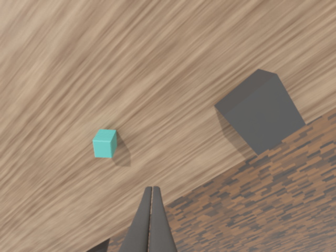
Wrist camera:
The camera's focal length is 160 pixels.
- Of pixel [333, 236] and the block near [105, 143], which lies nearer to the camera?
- The block near [105, 143]
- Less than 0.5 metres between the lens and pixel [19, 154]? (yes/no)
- Yes
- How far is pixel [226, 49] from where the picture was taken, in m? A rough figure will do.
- 0.17 metres
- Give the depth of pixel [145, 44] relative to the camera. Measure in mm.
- 162 millimetres
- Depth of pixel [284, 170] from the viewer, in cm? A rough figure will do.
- 124 centimetres
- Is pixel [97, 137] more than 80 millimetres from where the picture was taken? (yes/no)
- Yes
